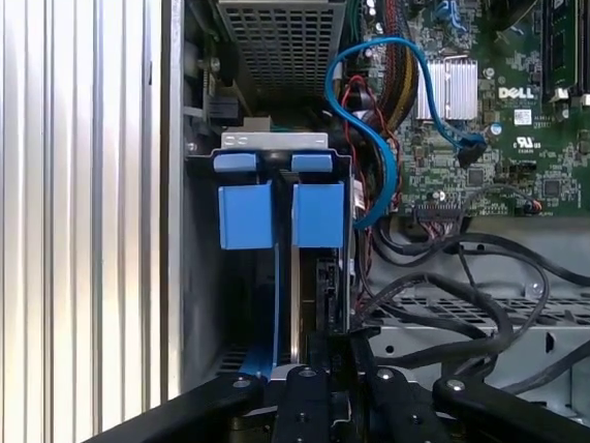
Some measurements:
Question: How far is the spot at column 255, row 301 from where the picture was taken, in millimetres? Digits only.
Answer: 317

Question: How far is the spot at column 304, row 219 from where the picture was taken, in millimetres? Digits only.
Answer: 168

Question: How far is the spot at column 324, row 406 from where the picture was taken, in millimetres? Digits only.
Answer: 97

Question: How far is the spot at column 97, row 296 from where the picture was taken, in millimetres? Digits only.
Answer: 325

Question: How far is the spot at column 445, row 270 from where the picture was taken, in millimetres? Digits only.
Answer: 313

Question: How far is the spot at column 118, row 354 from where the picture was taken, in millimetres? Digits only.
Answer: 324

